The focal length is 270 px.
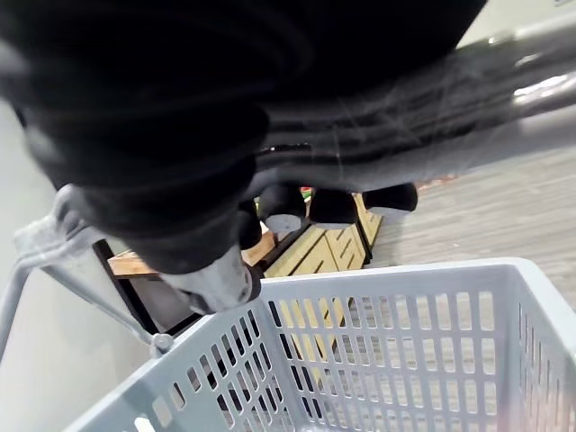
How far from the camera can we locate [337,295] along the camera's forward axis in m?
0.268

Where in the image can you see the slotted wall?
(405,361)

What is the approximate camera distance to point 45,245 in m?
0.124

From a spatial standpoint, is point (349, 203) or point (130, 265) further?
point (130, 265)

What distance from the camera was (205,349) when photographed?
0.236m

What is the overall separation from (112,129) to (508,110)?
0.083 metres

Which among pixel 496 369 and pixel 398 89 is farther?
pixel 496 369

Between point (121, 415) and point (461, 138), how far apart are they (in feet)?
0.788

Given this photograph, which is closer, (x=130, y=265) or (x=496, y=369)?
(x=496, y=369)

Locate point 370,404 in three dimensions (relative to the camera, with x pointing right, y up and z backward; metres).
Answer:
(0.091, -0.181, -0.277)

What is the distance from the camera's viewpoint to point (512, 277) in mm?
191

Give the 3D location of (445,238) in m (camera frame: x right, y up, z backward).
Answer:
(0.937, -0.065, -1.557)

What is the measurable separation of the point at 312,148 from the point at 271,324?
0.259 metres

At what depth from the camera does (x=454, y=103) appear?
0.064 meters

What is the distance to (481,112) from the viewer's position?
0.208 ft

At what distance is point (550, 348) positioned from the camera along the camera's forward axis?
0.127 meters

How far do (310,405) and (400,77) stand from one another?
347 mm

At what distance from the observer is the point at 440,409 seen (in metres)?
0.248
